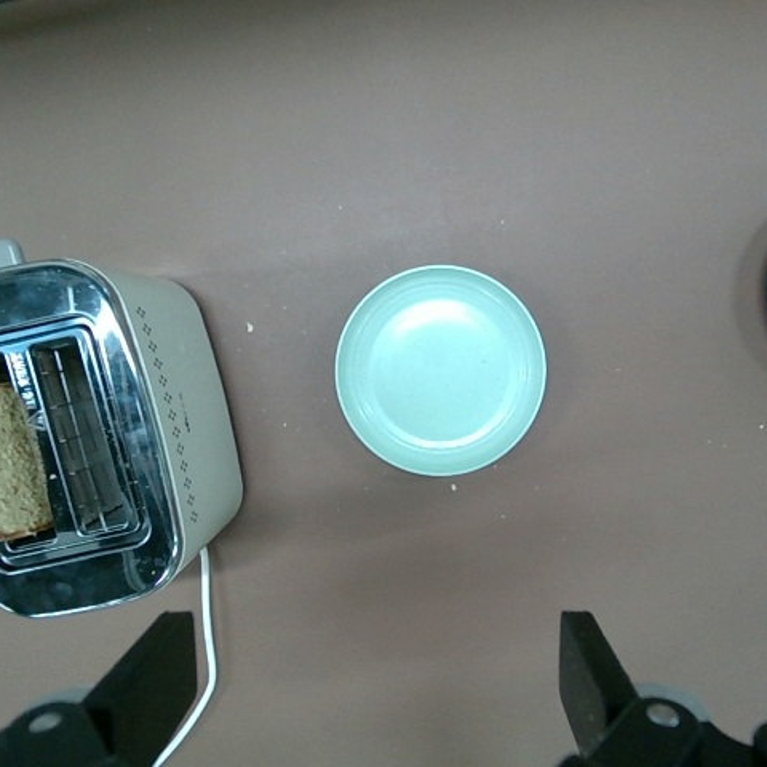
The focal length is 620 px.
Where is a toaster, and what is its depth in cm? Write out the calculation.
Position in the image: (106, 355)
Edges: (31, 262), (135, 598)
Apparent span = √((135 - 31)² + (598 - 262)²) = 352 px
True span ≈ 24.5 cm
Depth = focal length · true span / apparent span = 620 · 24.5 / 352 = 43.2 cm
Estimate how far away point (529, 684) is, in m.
0.637
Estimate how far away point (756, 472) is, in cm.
61.9
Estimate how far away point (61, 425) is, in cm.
43.9
